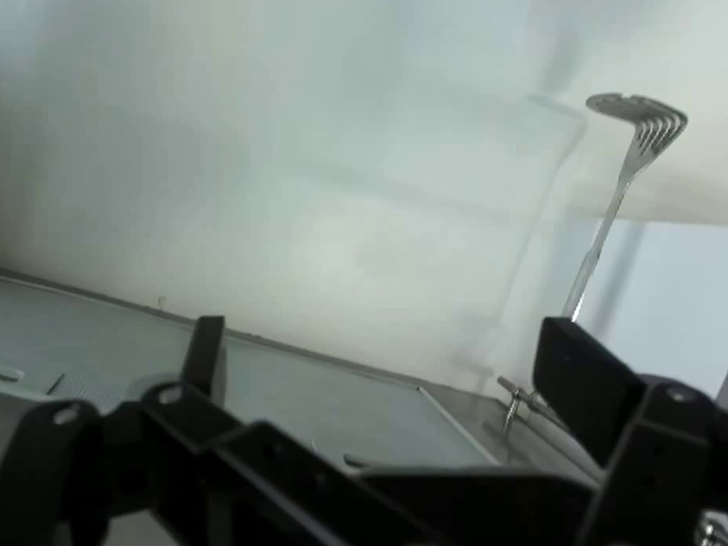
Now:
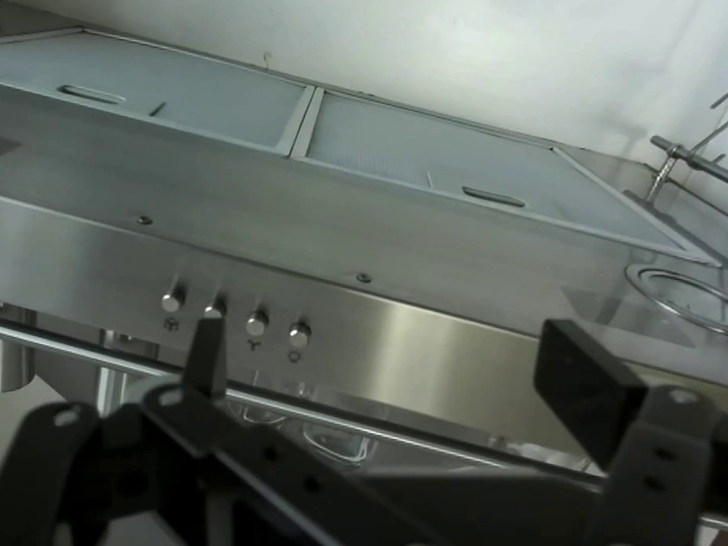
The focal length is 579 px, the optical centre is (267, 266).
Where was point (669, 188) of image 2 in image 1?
[517, 426]
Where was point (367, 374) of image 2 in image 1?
out of view
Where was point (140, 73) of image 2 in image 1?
[38, 332]
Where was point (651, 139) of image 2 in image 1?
[498, 379]
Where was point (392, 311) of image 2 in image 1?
out of view
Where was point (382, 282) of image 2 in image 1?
out of view
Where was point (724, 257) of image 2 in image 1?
hidden
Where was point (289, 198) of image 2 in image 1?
hidden
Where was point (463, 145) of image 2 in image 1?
[341, 394]
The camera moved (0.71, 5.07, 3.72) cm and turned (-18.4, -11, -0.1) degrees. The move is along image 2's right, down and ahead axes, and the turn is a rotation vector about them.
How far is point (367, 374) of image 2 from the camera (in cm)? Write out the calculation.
Match in image 1: out of view, so can't triangulate
Depth ≈ 23.3 cm
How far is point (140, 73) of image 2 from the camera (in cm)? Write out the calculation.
Match in image 1: (38, 332)
Lens distortion: small
Without the rotation = (38, 332) rotated by (18.4, 11, 0.1) degrees = (157, 145)
Shift in y = 145 - 73 = 72 px
Pixels from centre = 145 - 266 = -121 px
Depth = (focal length * move down - pixels from centre * move ahead) / shift = (579 * 5.07 - (-121) * 3.72) / 72 = (2935.53 - (-450.12)) / 72 = 3385.65 / 72 = 47.0 cm
